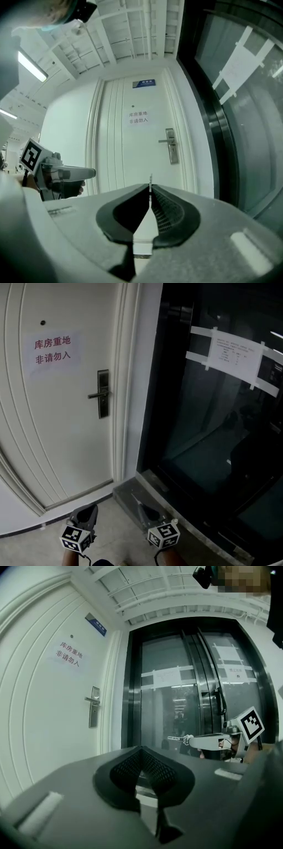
Is the surface at (94, 87) at less than 400 millimeters from the camera?
=> No
The surface at (117, 160) and the surface at (96, 82): distance? Answer in mm.
=> 1131 millimeters
In this photo, does the surface at (117, 160) lie less than 1000 millimeters from the point the shot was taken from?
=> Yes
Please report the distance between the lens and the surface at (96, 82). Answer in mm.
=> 992 millimeters
